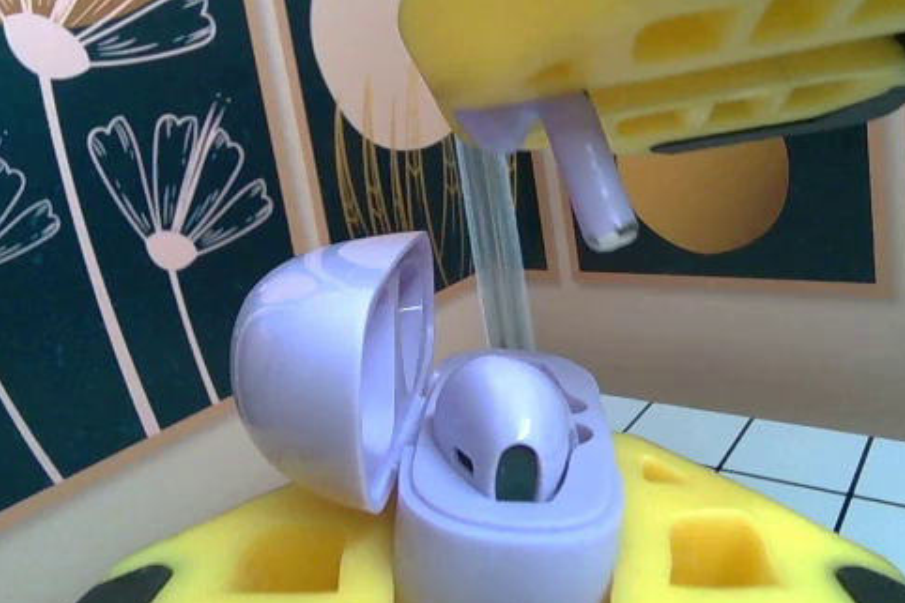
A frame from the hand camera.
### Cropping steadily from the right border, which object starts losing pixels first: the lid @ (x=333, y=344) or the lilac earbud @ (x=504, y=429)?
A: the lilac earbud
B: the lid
A

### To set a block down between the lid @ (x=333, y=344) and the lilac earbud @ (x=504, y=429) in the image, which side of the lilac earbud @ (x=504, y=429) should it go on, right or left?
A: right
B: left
B

